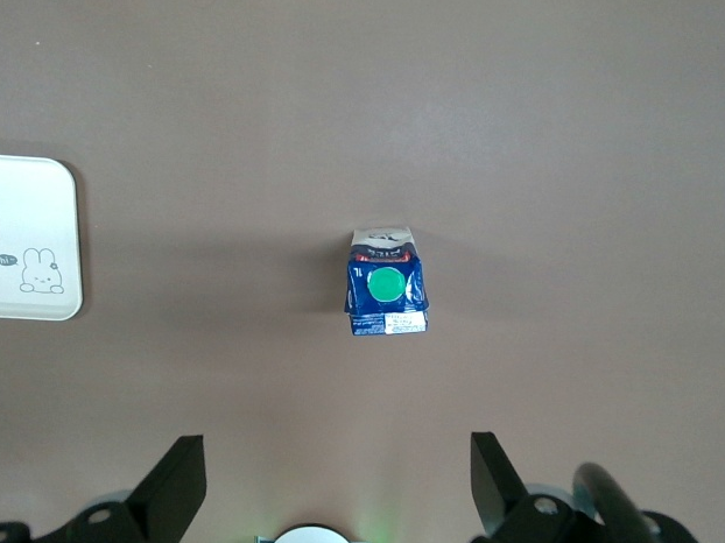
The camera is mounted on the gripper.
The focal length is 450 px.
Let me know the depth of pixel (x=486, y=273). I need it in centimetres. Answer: 62.3
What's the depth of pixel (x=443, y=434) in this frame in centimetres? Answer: 67.1
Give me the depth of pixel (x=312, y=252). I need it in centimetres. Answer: 61.7
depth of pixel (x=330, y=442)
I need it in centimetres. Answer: 67.4
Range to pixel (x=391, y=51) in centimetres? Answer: 56.7
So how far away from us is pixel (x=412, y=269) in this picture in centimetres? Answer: 42.0
